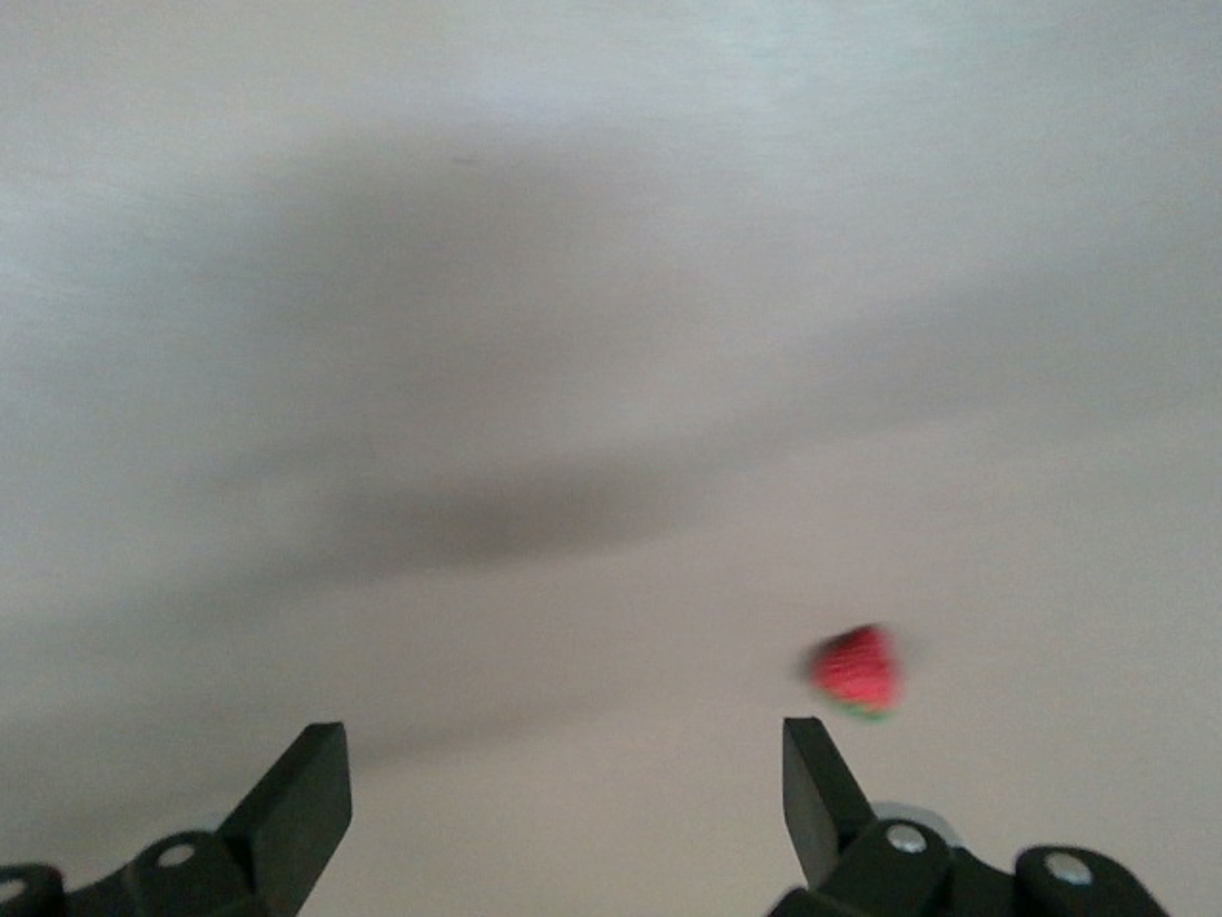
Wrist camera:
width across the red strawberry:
3 cm.
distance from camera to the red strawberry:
31 cm.
